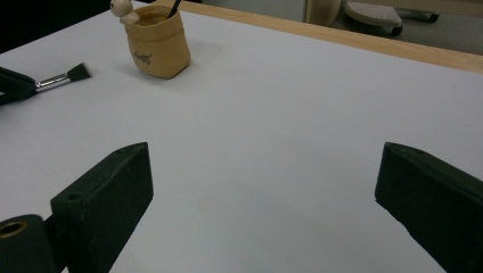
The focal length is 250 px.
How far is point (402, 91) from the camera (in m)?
0.295
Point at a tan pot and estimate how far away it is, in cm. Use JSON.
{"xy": [158, 44], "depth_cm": 31.7}
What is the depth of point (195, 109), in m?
0.300
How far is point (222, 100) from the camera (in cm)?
30.8
